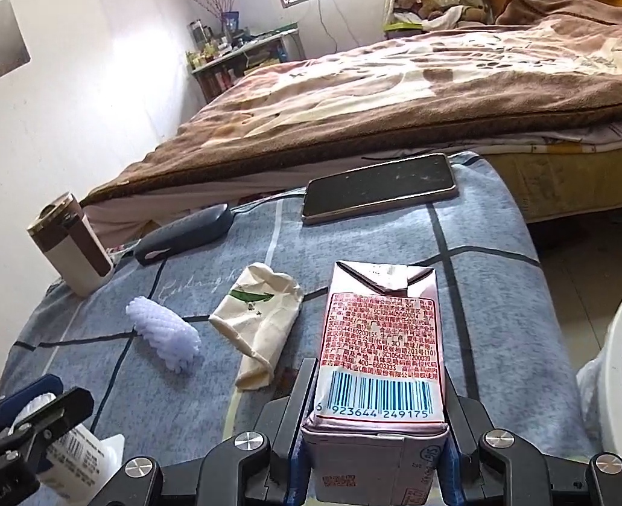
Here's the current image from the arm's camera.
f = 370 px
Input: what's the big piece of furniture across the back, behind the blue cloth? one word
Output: Bed
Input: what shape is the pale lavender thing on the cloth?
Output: It's a short, rounded cylinder with a bumpy surface.
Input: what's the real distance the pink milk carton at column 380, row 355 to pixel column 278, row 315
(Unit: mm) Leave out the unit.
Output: 159
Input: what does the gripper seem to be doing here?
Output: It seems to be picking up or moving a small boxy carton on the cloth.
